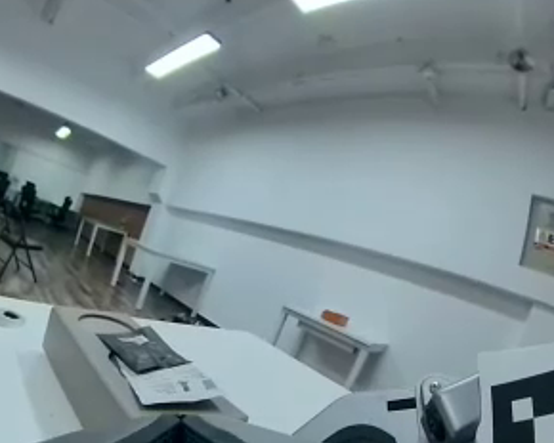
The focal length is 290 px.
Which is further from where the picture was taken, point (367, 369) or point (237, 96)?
point (237, 96)

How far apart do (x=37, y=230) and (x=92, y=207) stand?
50.58 inches

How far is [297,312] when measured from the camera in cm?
234.6

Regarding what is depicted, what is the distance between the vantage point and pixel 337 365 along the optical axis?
256.6cm

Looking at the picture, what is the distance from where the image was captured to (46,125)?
14.310ft

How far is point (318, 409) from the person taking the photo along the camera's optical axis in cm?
48.0

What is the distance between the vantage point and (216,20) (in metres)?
2.942

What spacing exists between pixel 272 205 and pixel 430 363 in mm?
2276

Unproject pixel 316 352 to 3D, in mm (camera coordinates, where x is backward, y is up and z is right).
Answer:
(-2705, -1235, 428)

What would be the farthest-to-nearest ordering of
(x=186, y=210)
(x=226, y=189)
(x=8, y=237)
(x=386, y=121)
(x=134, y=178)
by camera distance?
(x=134, y=178) → (x=186, y=210) → (x=226, y=189) → (x=386, y=121) → (x=8, y=237)

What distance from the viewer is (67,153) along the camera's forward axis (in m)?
4.810

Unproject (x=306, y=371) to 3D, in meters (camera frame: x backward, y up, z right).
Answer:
(-0.697, -0.374, 0.092)

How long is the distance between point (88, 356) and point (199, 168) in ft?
14.901

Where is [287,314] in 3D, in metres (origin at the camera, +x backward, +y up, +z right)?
(-2.405, -0.766, 0.111)

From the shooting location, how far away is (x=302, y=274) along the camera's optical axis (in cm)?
310.9

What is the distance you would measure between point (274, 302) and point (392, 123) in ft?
7.243

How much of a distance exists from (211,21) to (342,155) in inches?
80.03

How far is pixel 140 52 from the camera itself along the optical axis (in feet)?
12.015

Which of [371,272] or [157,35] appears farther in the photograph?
[157,35]

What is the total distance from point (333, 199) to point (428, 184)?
913 mm

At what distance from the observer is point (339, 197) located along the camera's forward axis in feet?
10.136

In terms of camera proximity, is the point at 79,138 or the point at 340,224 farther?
the point at 79,138

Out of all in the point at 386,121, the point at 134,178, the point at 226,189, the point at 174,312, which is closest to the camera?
the point at 386,121
